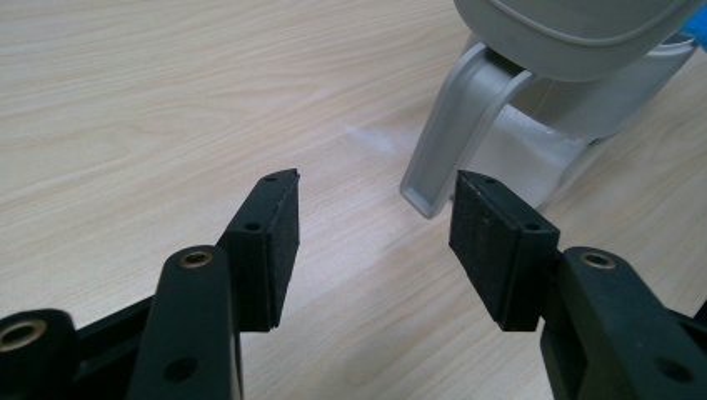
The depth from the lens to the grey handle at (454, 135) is 13.8 cm.
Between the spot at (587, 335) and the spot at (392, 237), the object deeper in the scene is the spot at (392, 237).
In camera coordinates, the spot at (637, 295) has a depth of 6.3 cm.
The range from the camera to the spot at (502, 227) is 8.3 cm.
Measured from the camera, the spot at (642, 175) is 23.9 cm away.
